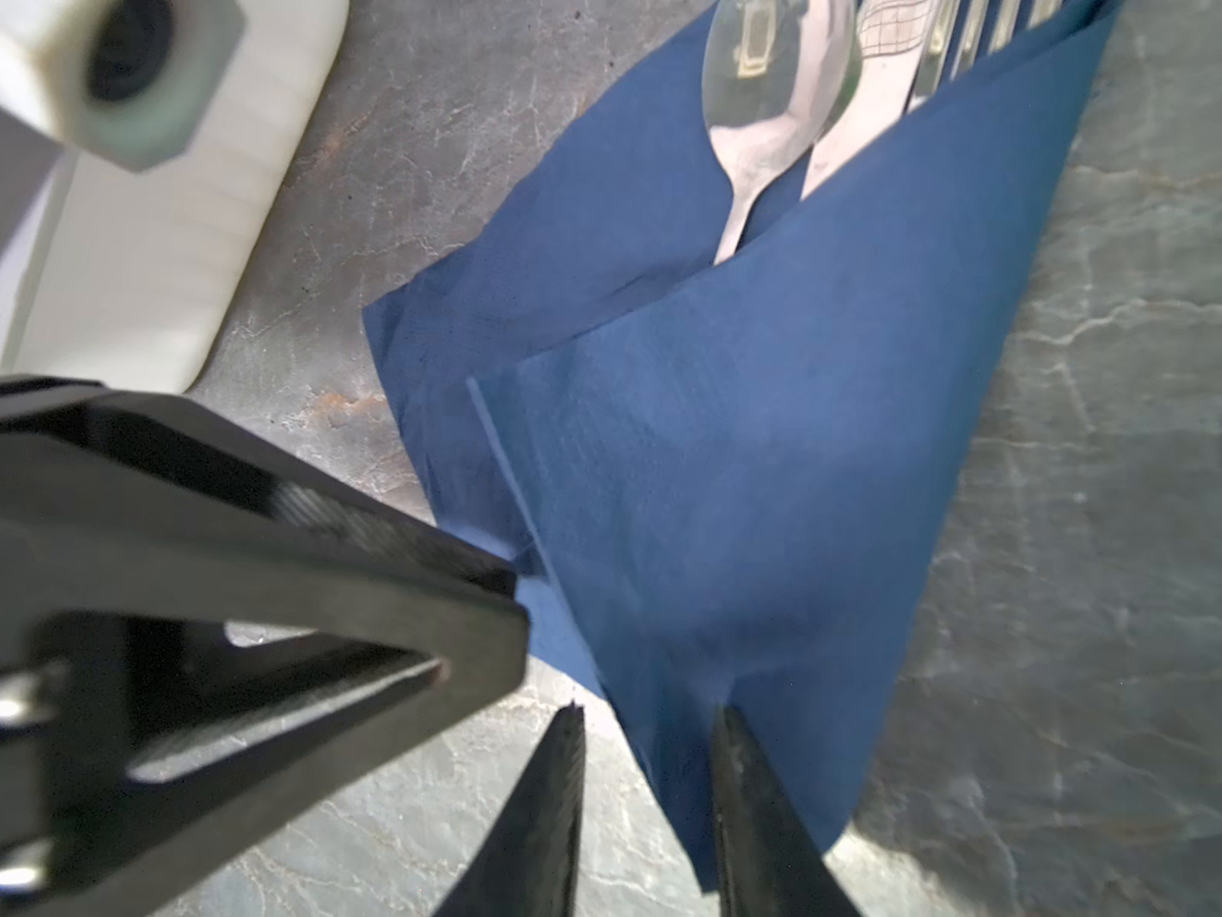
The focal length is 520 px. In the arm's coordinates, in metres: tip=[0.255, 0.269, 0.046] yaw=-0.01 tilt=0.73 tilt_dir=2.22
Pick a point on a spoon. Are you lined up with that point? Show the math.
Spoon: pixel (777, 59)
Going straight down, the gripper lands at: (705, 677)
Offset right in the image ≈ 0.023 m
Offset up in the image ≈ 0.132 m
Image right, in the arm's axes = (cos(yaw), sin(yaw)) = (cos(-0.01), sin(-0.01)) = (1.000, -0.010)
Image up, in the arm's axes = (-sin(yaw), cos(yaw)) = (0.010, 1.000)
Move = offset right * image right + offset up * image up = 0.023 * (1.000, -0.010) + 0.132 * (0.010, 1.000) = (0.024, 0.132) m
Target = tip + move = (0.255, 0.269) + (0.024, 0.132) = (0.279, 0.401) m
Distance to move = sqrt(0.024^2 + 0.132^2) = 0.134 m
Lined up (within 0.02 m)? 0.134 >= 0.02, so no
